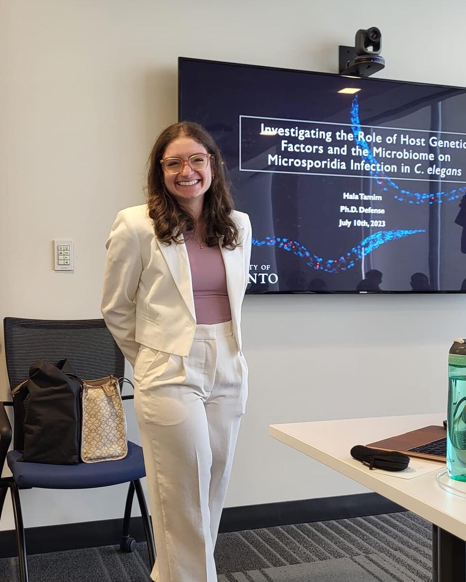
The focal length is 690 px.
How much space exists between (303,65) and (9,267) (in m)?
1.64

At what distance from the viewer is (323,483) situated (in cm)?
333

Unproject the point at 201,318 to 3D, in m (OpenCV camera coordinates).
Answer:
(-0.09, 0.08, 2.08)

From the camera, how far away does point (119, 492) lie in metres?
3.03

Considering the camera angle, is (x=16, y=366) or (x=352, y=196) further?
(x=352, y=196)

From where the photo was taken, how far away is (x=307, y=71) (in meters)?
3.16

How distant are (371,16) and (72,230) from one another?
179 centimetres

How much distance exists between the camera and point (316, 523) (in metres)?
3.28

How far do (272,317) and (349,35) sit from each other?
1.42 meters

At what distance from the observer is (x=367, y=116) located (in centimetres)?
328

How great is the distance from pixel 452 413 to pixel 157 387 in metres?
0.96

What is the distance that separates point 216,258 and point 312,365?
130 centimetres

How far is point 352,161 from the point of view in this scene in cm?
326

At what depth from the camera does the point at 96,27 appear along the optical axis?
2.95 meters

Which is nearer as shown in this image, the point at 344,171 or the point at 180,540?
the point at 180,540

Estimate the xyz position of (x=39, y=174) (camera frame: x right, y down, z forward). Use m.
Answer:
(-0.81, -0.49, 2.90)

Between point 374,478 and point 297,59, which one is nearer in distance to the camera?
point 374,478

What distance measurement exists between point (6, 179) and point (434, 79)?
2139mm

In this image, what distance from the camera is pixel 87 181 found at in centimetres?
296

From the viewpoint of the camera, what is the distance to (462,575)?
1348 millimetres

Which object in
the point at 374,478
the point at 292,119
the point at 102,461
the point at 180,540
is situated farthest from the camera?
the point at 292,119

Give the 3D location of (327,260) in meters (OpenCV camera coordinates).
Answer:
(0.44, -0.14, 3.22)

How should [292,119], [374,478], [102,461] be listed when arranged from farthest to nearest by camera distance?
1. [292,119]
2. [102,461]
3. [374,478]
